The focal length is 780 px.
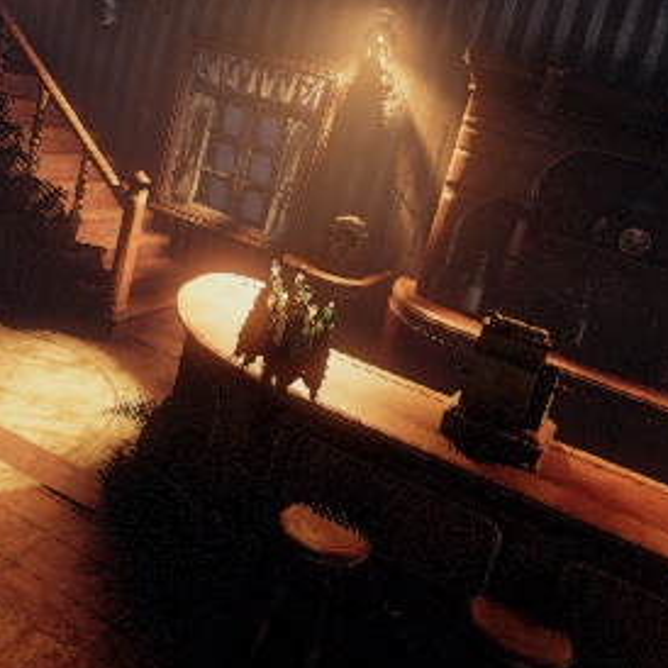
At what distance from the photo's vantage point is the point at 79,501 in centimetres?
424

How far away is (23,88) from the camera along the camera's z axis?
7.10m

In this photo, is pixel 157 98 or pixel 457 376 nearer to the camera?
pixel 457 376

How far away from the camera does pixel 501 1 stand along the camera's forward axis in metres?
5.77

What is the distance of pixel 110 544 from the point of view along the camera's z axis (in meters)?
4.03

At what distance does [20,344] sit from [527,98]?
13.4ft

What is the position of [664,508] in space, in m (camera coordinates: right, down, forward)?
(1.52, 0.78, 3.67)

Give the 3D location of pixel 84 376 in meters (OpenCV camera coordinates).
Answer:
(-1.75, 0.27, 5.57)

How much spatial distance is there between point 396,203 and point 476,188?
895mm

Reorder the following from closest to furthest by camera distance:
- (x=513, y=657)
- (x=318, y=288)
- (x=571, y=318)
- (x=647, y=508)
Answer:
(x=513, y=657), (x=647, y=508), (x=571, y=318), (x=318, y=288)

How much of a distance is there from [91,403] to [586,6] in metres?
4.52

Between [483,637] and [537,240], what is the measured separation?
12.1 ft

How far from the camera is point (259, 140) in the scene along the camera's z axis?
43.7 feet

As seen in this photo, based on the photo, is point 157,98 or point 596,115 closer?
point 596,115

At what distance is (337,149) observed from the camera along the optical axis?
6579 millimetres

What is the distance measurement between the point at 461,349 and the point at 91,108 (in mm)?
4488

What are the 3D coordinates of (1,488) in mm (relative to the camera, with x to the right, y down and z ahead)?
(-1716, 774, 4185)

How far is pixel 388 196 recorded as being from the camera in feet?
21.3

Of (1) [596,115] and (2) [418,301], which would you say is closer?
(1) [596,115]

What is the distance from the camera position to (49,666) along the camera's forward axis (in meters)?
3.26

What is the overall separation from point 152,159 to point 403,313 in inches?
121

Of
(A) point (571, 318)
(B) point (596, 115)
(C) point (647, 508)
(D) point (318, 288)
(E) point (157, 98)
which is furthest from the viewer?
(E) point (157, 98)

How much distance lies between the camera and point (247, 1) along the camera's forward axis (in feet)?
21.7
